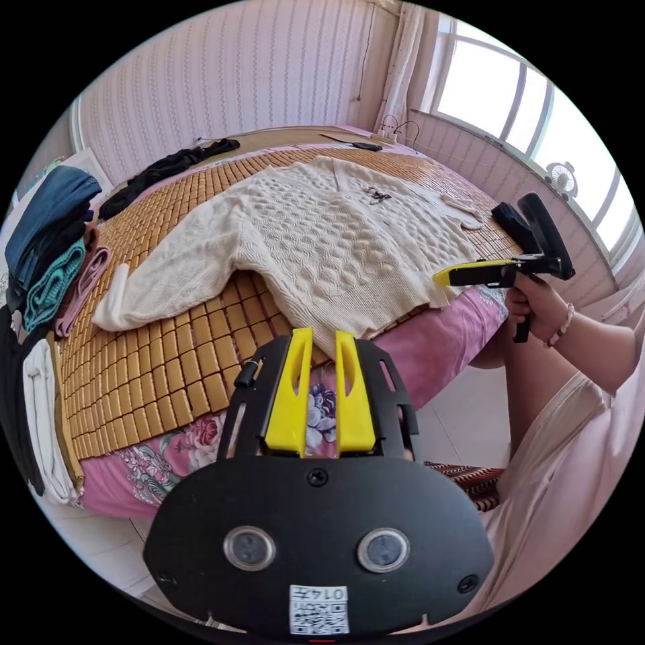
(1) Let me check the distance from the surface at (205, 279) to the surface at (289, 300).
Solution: 13.6 cm
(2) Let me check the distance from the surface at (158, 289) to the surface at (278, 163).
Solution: 59.8 cm
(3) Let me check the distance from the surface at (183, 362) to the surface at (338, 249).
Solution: 27.1 cm
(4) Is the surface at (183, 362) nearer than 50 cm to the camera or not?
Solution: yes
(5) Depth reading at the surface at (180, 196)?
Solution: 39.2 cm
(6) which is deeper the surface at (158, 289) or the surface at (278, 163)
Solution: the surface at (278, 163)
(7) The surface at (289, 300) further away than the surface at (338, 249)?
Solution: no
